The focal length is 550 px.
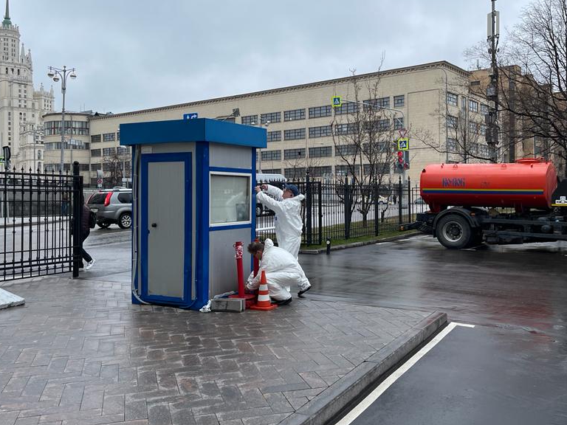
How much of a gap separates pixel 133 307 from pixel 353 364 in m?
3.98

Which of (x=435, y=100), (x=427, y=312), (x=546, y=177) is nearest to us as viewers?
(x=427, y=312)

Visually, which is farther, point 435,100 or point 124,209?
point 435,100

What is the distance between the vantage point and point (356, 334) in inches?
257

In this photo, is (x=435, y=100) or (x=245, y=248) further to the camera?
(x=435, y=100)

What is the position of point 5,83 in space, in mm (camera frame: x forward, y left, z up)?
(75202, 37322, 17462)

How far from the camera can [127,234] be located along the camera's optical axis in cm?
2284

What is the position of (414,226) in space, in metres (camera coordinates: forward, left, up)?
(18.54, -4.47, -0.46)

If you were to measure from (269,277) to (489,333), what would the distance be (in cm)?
314

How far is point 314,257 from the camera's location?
595 inches

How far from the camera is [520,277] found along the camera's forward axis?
37.6ft

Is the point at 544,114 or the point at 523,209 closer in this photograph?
the point at 523,209

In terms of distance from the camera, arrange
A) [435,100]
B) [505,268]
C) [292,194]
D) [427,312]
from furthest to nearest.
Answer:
[435,100] → [505,268] → [292,194] → [427,312]

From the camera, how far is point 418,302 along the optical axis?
9.00 meters

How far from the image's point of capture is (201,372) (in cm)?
522

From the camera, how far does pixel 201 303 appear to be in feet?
25.7

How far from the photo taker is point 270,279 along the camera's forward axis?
8148 millimetres

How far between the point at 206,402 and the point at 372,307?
4122 millimetres

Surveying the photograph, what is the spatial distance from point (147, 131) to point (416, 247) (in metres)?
11.5

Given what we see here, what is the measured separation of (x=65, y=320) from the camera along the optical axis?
7.35m

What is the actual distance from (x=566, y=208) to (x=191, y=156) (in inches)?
508

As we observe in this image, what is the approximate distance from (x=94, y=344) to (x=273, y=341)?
196 centimetres

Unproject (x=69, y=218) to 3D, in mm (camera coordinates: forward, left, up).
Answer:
(11456, 4358, -107)
